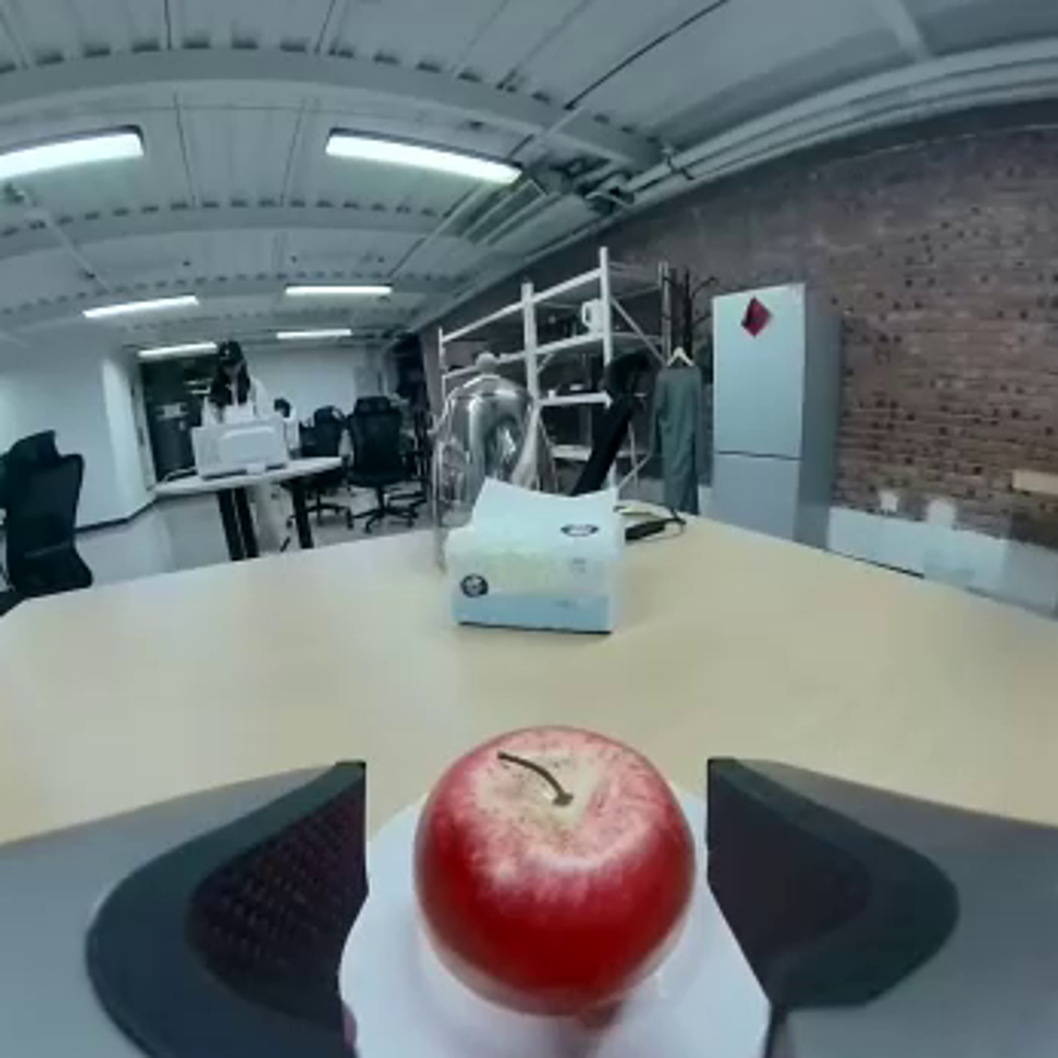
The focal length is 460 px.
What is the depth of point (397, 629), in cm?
37.3
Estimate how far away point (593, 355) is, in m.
3.700
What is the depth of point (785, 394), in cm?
203.5
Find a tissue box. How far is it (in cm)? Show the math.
Location: (532, 583)
Edges: (445, 549), (621, 564)
Size in the image = √((621 - 445)² + (564 - 549)²) = 177 px
True size ≈ 13.7 cm
Distance = focal length · true size / size in the image = 460 · 13.7 / 177 = 35.6 cm
